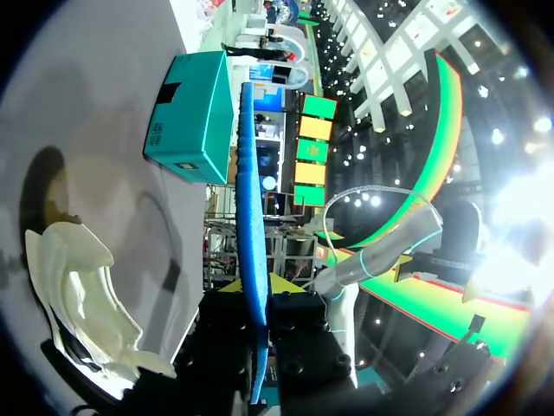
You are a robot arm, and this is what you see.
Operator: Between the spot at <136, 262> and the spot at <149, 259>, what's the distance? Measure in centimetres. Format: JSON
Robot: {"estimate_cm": 6.1}
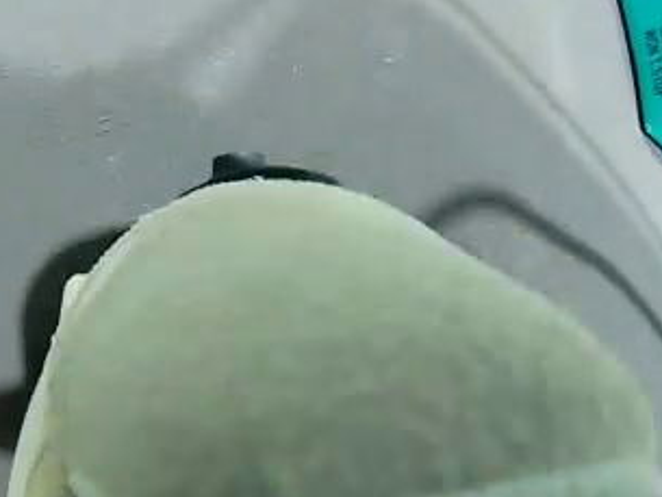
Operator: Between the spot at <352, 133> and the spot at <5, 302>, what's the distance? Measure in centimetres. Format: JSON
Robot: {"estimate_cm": 12.3}
